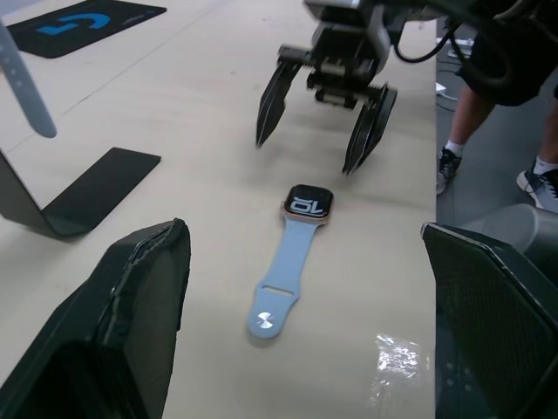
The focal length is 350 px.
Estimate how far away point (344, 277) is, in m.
0.225
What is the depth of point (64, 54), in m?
0.466
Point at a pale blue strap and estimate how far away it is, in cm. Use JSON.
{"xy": [272, 305], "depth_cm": 21.1}
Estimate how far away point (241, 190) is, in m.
0.288
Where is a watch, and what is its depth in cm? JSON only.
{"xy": [307, 205], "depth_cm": 26.6}
